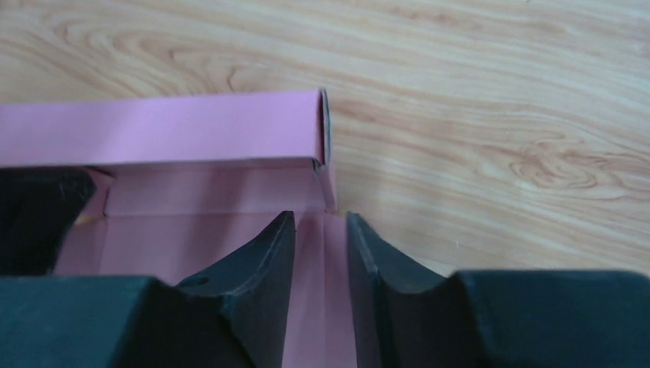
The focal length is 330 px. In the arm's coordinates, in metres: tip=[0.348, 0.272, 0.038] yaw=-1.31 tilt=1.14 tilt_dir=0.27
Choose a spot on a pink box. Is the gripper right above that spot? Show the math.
Pink box: pixel (204, 162)
Where the gripper would land: (311, 227)
Error right in the image ≈ -0.026 m
Error up in the image ≈ 0.008 m
Image right, in the arm's axes = (cos(yaw), sin(yaw)) = (cos(-1.31), sin(-1.31)) = (0.258, -0.966)
Image up, in the arm's axes = (-sin(yaw), cos(yaw)) = (0.966, 0.258)
Move = error right × image right + error up × image up = -0.026 × (0.258, -0.966) + 0.008 × (0.966, 0.258) = (0.001, 0.027) m
Goal = tip + move = (0.348, 0.272) + (0.001, 0.027) = (0.349, 0.299) m
Distance to move = √(0.001² + 0.027²) = 0.027 m
Lined up (within 0.02 m)? 0.027 ≥ 0.02, so no
